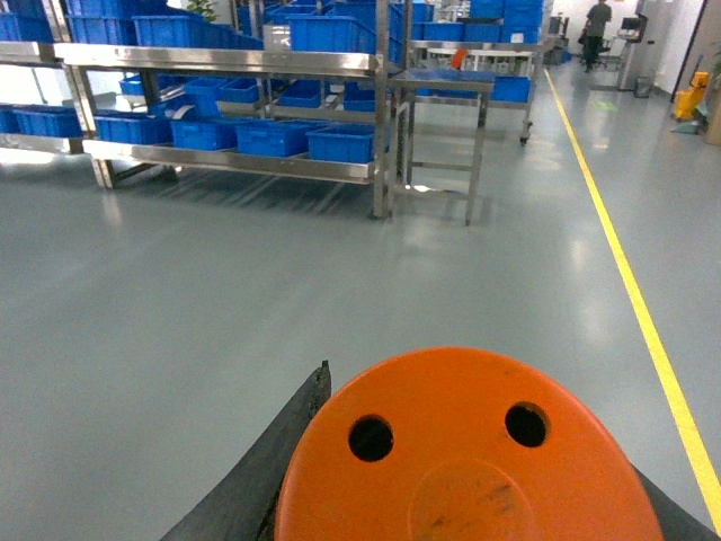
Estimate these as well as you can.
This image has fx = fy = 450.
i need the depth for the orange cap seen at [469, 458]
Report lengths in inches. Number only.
2.9
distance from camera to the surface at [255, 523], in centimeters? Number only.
7.0
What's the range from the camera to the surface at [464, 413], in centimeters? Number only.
7.3
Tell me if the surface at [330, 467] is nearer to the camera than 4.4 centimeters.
no
